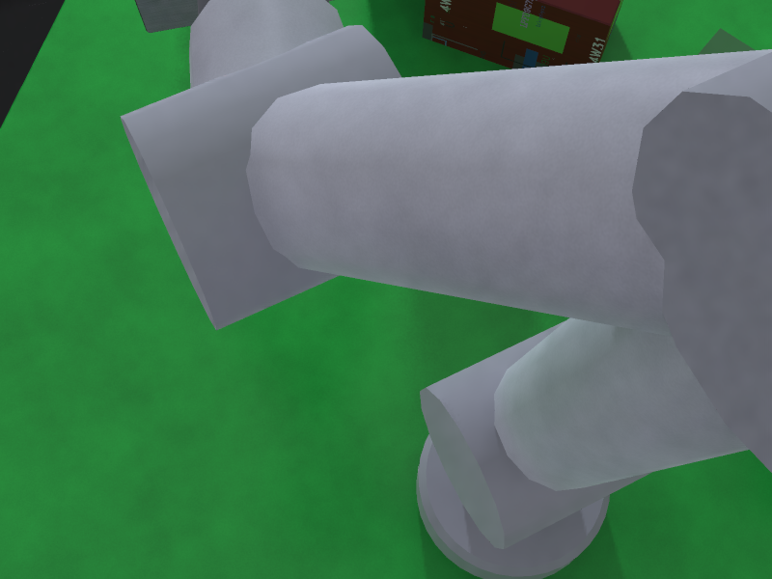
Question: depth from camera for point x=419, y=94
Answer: Roughly 28.8 centimetres.

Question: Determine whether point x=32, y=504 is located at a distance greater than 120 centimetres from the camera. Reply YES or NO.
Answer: NO.

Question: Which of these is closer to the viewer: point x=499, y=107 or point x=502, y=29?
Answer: Point x=499, y=107.

